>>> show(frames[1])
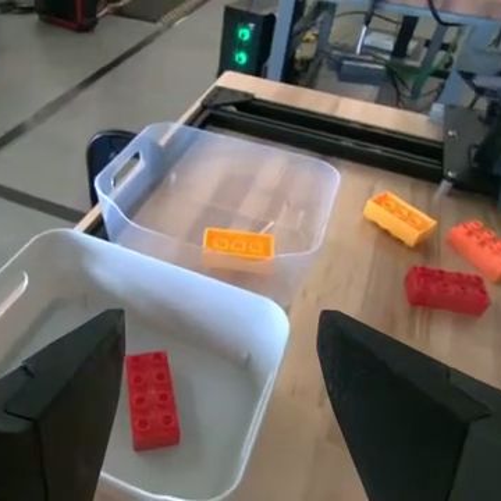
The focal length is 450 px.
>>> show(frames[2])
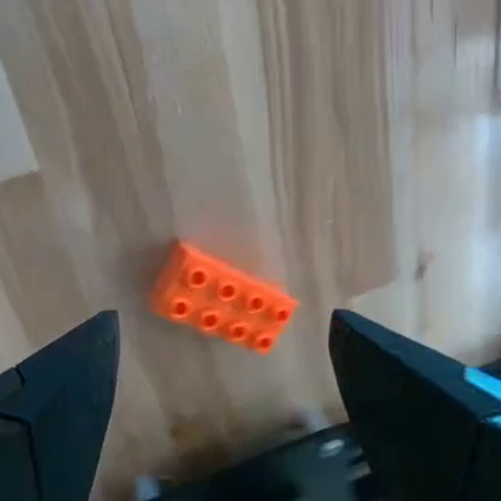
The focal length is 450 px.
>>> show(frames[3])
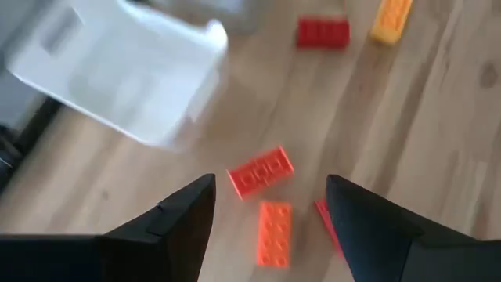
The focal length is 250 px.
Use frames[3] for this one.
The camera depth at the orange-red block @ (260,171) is 27.3 cm.
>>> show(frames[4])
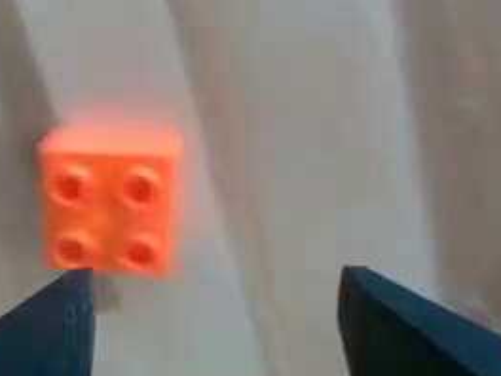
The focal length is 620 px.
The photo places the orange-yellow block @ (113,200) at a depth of 14.8 cm.
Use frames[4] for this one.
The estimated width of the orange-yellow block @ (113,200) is 3.4 cm.
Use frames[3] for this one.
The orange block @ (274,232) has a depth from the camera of 25.7 cm.
